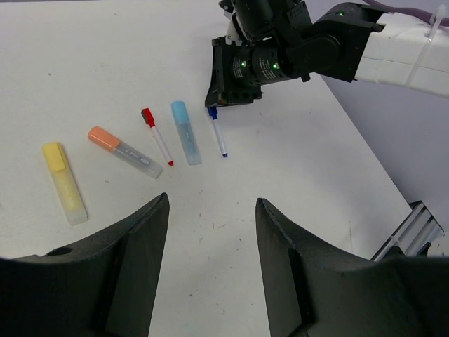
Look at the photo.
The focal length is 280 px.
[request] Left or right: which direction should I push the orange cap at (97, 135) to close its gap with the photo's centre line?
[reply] right
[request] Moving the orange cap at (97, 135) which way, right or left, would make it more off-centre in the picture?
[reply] left
